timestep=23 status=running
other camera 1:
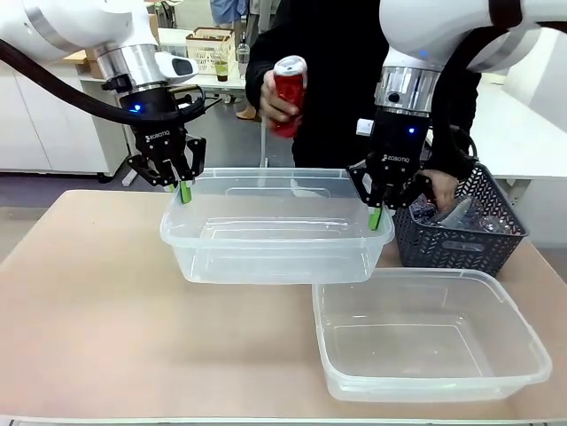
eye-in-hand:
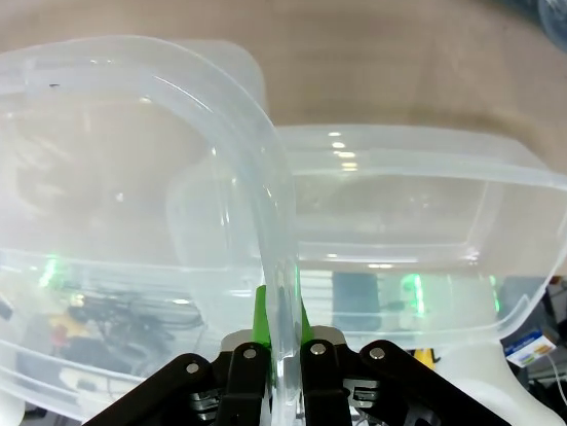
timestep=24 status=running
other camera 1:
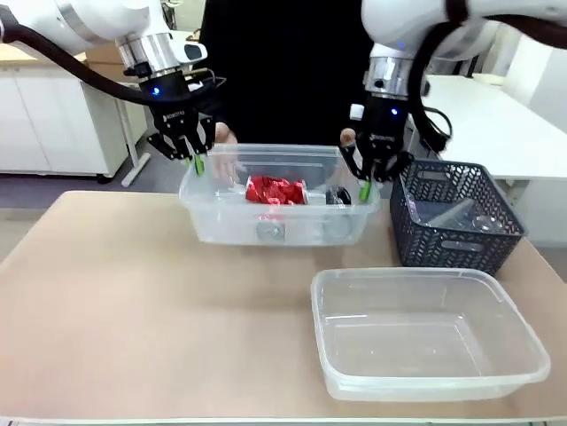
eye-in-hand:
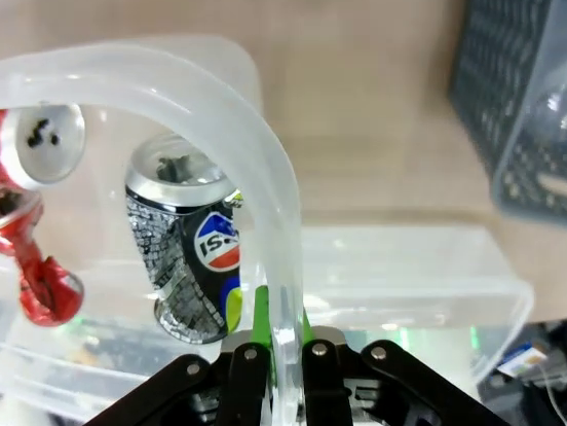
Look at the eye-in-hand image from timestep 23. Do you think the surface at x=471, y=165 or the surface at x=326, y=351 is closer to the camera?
surface at x=326, y=351

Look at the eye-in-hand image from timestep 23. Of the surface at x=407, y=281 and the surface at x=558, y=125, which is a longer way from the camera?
surface at x=407, y=281

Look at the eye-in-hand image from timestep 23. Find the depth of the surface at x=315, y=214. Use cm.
38.1

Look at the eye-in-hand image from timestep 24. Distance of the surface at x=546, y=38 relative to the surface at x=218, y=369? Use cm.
20.2

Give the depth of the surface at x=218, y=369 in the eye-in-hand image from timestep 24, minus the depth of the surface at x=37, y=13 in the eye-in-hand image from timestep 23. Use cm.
-14.3

